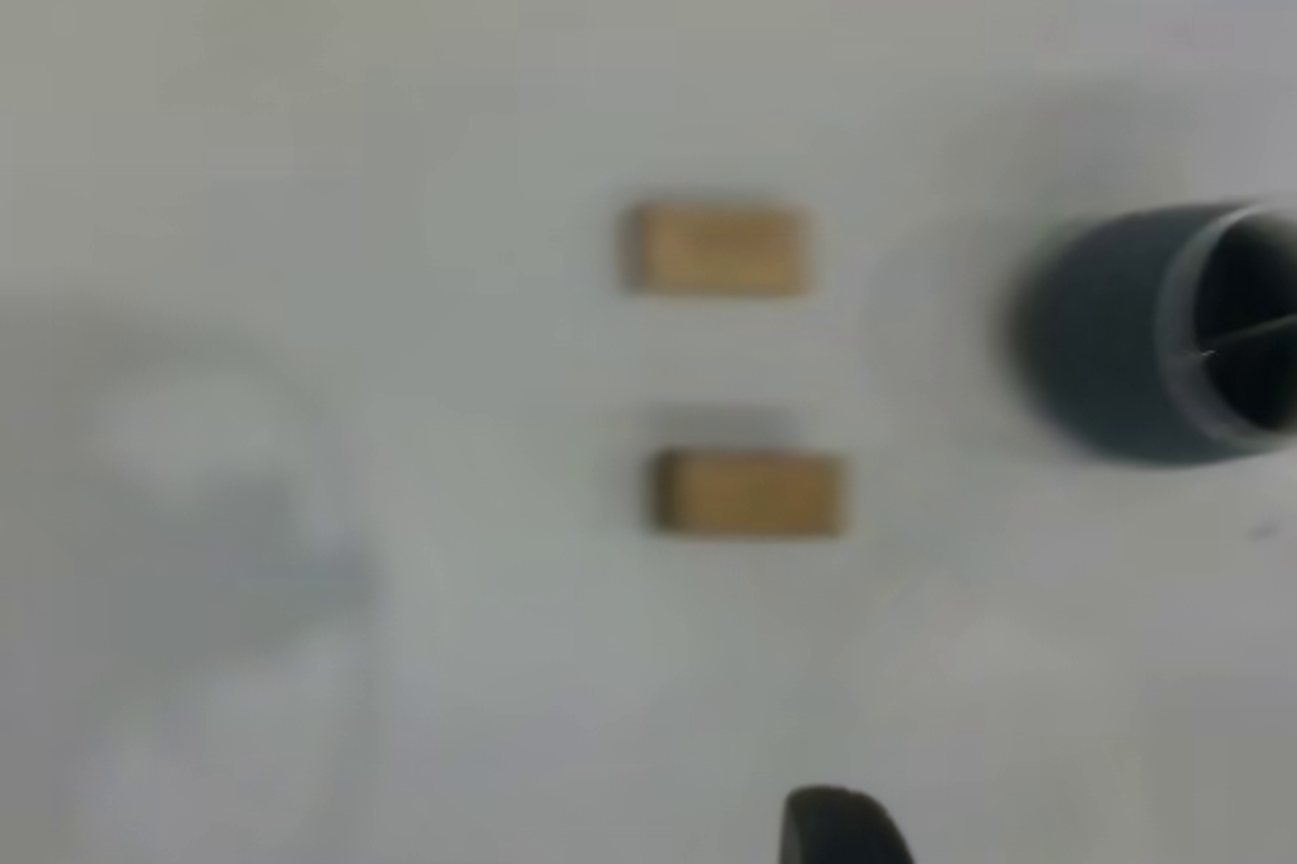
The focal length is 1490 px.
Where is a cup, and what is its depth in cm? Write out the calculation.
Pixel: (1140, 334)
Endpoints: (1153, 210), (1153, 463)
Span in the image = 463 − 210 = 253 px
True span ≈ 9.3 cm
Depth = focal length × true span ÷ span in the image = 1490 × 9.3 ÷ 253 = 54.8 cm
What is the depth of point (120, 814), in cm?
50.5
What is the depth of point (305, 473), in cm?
51.3
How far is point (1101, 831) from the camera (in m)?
0.575
